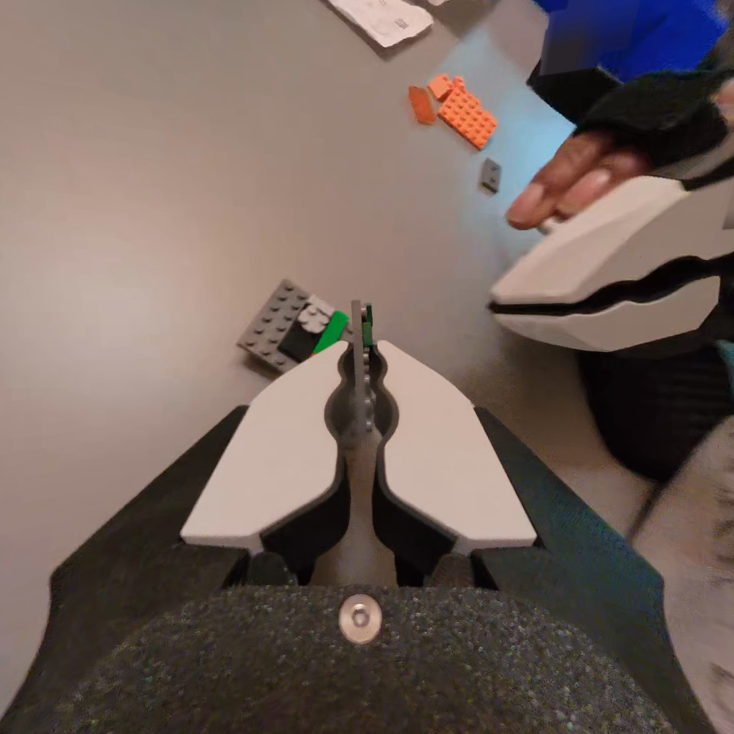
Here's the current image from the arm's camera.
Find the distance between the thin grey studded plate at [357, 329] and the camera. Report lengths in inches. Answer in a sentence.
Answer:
The camera is separated from the thin grey studded plate at [357, 329] by 4.9 in.
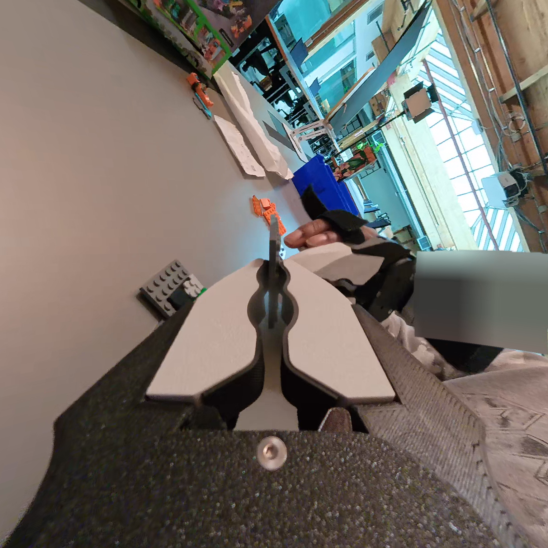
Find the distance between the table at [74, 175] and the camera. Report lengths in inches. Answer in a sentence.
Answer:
The camera is separated from the table at [74, 175] by 6.4 in.
